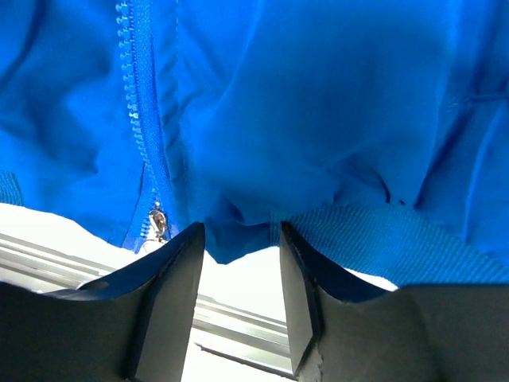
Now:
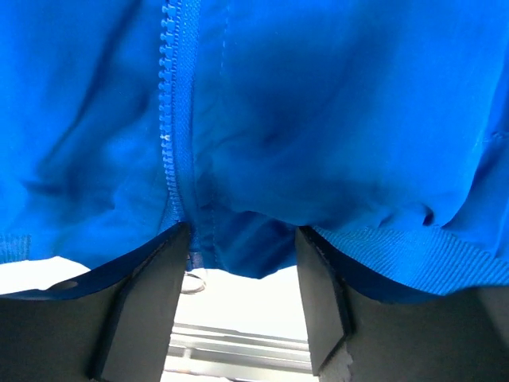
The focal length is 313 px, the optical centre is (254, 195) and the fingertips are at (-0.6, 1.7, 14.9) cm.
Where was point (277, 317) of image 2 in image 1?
[256, 291]
